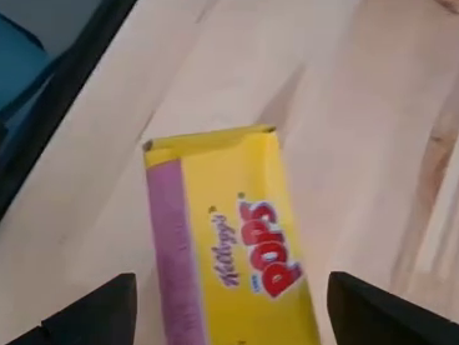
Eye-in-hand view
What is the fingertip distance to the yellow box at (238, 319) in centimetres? 1.2 centimeters
